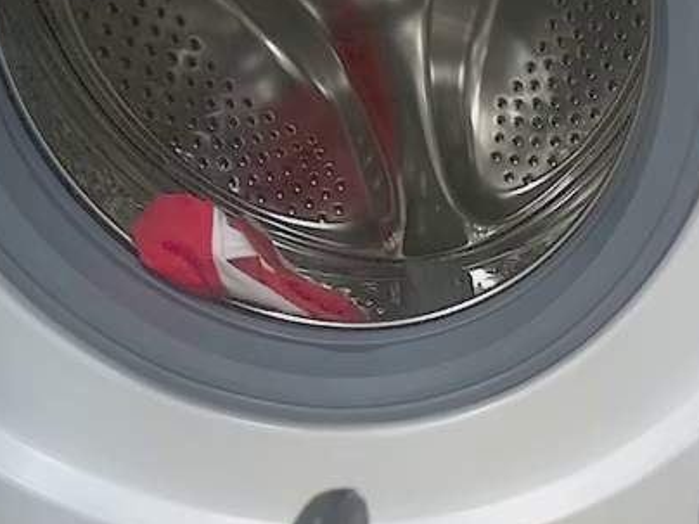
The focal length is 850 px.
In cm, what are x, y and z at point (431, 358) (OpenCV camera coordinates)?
(3.9, 4.7, 39.8)

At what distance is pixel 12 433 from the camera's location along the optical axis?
0.42 m

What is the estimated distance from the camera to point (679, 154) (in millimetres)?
334

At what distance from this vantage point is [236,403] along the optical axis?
1.348ft

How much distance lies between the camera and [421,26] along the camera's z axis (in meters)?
0.62

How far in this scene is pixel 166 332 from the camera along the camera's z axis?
15.88 inches

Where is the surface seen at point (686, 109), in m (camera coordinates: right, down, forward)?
(0.132, -0.060, 0.325)

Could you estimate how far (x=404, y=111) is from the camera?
2.150 ft

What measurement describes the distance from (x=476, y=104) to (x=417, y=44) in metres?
0.06

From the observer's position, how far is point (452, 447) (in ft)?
1.36

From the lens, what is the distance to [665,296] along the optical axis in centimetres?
36.6

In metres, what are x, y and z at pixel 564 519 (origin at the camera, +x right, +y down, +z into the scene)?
(0.108, 0.131, 0.408)

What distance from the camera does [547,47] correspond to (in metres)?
0.59
